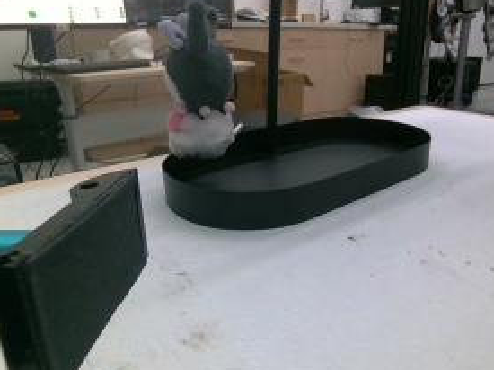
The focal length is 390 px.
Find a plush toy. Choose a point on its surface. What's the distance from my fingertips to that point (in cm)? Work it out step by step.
Where the fingertips would meet: at (327, 186), depth ≈ 11.2 cm
Plush toy: at (200, 65), depth ≈ 30.5 cm
Forward = object depth - fingertip depth = 30.5 - 11.2 = 19.3 cm
Right of the fingertips ≈ -8.1 cm
Down from the fingertips ≈ -8.4 cm
Distance = √(forward² + right² + down²) = √(19.3² + (-8.1)² + (-8.4)²) = 22.6 cm
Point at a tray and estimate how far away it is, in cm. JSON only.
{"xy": [297, 169], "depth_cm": 39.6}
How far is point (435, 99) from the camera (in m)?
4.094
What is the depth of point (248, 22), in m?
2.671
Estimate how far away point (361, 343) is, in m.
0.173
